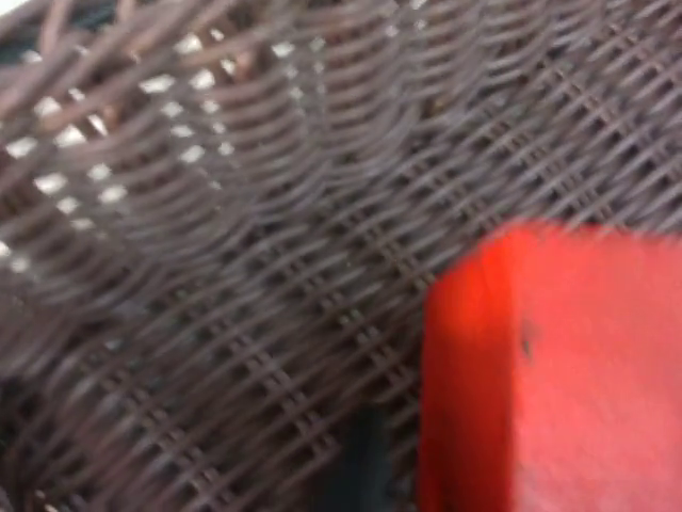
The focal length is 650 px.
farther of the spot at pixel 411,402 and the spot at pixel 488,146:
the spot at pixel 488,146
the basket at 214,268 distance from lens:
0.14 m
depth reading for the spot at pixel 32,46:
0.09 m
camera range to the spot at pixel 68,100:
0.10 m
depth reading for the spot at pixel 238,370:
0.14 m
